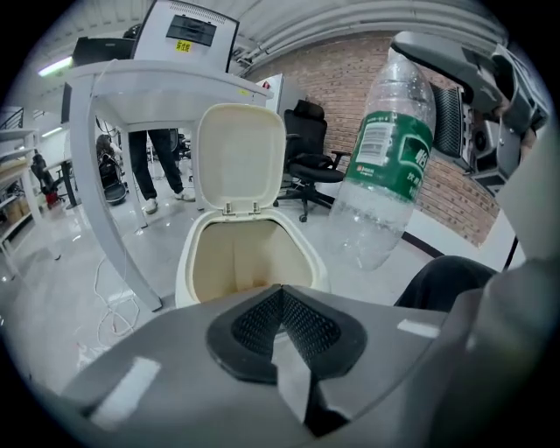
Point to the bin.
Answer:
(241, 255)

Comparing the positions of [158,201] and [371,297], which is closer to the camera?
[371,297]

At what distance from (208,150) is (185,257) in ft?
0.696

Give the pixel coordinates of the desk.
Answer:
(166, 80)

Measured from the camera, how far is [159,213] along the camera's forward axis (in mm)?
946

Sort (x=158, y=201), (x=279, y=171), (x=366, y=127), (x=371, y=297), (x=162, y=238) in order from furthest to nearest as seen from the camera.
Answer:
(x=158, y=201) > (x=162, y=238) > (x=371, y=297) > (x=279, y=171) > (x=366, y=127)

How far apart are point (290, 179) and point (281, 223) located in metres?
1.798

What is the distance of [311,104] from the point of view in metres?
1.101

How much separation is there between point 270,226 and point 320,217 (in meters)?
1.059

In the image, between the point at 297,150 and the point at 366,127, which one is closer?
the point at 366,127

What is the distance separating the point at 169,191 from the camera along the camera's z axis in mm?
1419

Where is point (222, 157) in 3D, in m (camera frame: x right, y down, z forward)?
(-0.118, -0.137, 0.254)

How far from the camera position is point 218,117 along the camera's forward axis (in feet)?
0.690

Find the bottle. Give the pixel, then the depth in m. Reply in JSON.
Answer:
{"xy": [386, 162], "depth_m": 0.066}

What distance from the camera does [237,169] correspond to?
0.277m

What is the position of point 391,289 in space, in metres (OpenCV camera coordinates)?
(0.700, 0.422, 0.609)

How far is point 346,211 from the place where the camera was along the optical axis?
9.3 cm

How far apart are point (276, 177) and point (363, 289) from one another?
75.2 cm

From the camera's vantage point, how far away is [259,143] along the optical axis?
268mm

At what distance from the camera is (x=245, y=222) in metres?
0.306
